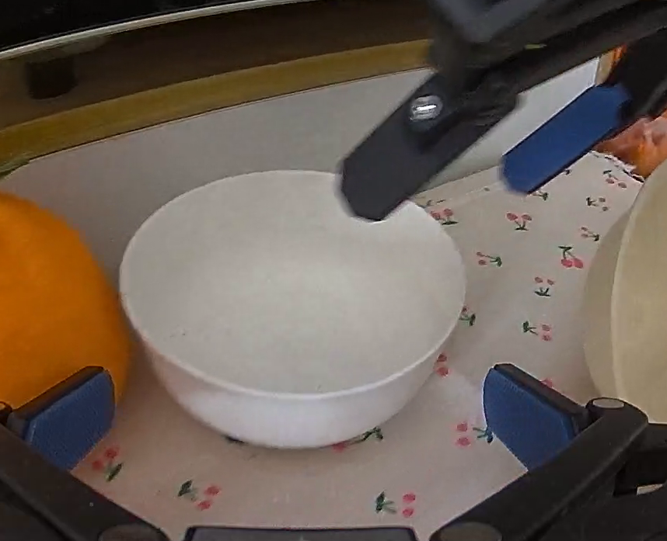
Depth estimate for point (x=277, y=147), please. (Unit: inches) about 11.5 inches
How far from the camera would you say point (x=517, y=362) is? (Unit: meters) about 0.214 meters
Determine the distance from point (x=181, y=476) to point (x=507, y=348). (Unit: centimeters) about 13.1 centimeters
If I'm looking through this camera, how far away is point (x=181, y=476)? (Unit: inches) about 6.7 inches
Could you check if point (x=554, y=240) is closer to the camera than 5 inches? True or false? false
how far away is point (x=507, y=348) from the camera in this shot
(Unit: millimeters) about 220 millimeters
